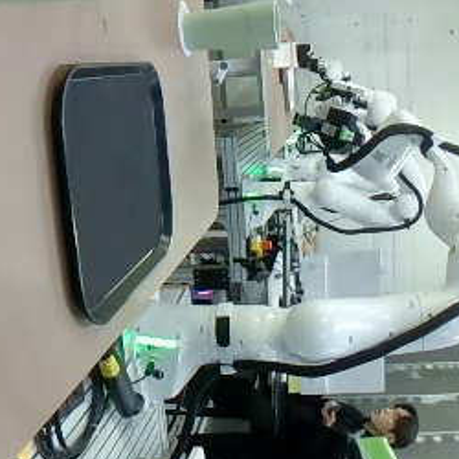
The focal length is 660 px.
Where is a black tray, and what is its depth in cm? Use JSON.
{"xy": [107, 107], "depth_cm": 68.6}
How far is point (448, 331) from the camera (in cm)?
111.3
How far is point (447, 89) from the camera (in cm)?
432.7
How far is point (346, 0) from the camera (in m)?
4.31
